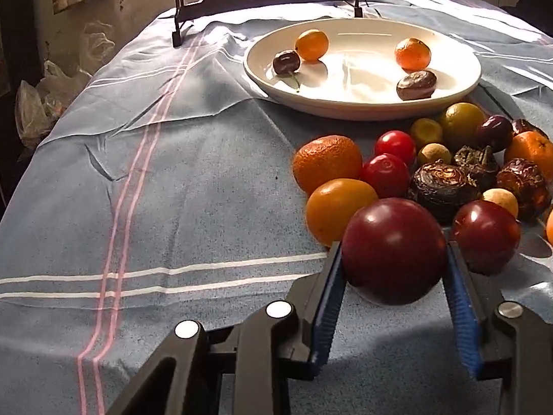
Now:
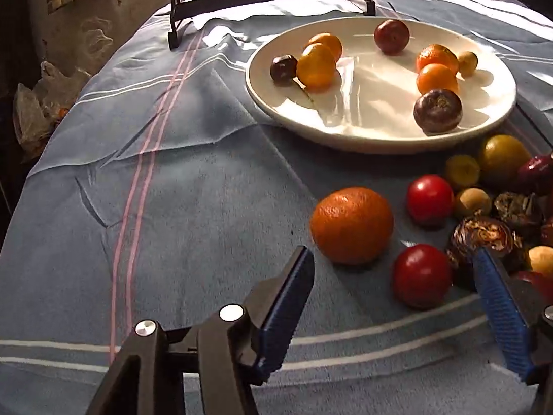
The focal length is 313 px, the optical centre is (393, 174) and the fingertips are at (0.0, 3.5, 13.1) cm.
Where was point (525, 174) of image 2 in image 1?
[481, 132]
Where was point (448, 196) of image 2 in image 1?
[411, 147]
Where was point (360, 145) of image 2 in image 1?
[339, 111]
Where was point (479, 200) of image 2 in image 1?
[438, 151]
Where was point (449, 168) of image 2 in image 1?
[414, 128]
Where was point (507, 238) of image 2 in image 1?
[461, 177]
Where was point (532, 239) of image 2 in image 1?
[488, 183]
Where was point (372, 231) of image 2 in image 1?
[344, 165]
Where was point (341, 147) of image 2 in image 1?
[324, 114]
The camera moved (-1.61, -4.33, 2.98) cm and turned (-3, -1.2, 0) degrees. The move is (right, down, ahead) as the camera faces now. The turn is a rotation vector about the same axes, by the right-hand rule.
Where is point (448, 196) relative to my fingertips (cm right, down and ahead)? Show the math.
Same point in image 1: (411, 147)
Lens distortion: small
Corrected for the turn = (411, 147) rotated by (3, 1.2, 0) degrees = (418, 130)
Parallax in y = 130 − 196 = -66 px
Pixels from centre = 130 − 174 = -44 px
Depth = (focal length × move down − pixels from centre × move ahead) ÷ parallax = (313 × (-4.33) − (-44) × 2.98) ÷ (-66) = (-1355.29 − (-131.12)) ÷ (-66) = -1224.17 ÷ (-66) = 18.5 cm
Right of the camera = (x − centre x) × depth ÷ focal length = (448 − 393) × 18.5 ÷ 313 = 3.3 cm
Down from the camera = (y − centre y) × depth ÷ focal length = (196 − 174) × 18.5 ÷ 313 = 1.3 cm
From the fingertips = (right, down, depth) − fingertips = (3.3, 1.3, 18.5) − (0.0, 3.5, 13.1) = (3.3, -2.2, 5.4) cm
Is that point where the fingertips would close? no
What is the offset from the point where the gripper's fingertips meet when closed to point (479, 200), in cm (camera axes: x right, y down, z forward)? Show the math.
Same point in image 1: (438, 151)
Lens distortion: small
Corrected for the turn = (438, 151) rotated by (3, 1.2, 0) degrees = (445, 134)
Parallax in y = 134 − 200 = -66 px
Pixels from centre = 134 − 174 = -40 px
Depth = (focal length × move down − pixels from centre × move ahead) ÷ parallax = (313 × (-4.33) − (-40) × 2.98) ÷ (-66) = (-1355.29 − (-119.2)) ÷ (-66) = -1236.09 ÷ (-66) = 18.7 cm
Right of the camera = (x − centre x) × depth ÷ focal length = (479 − 393) × 18.7 ÷ 313 = 5.1 cm
Down from the camera = (y − centre y) × depth ÷ focal length = (200 − 174) × 18.7 ÷ 313 = 1.6 cm
From the fingertips = (right, down, depth) − fingertips = (5.1, 1.6, 18.7) − (0.0, 3.5, 13.1) = (5.1, -1.9, 5.6) cm
Is that point where the fingertips would close? no
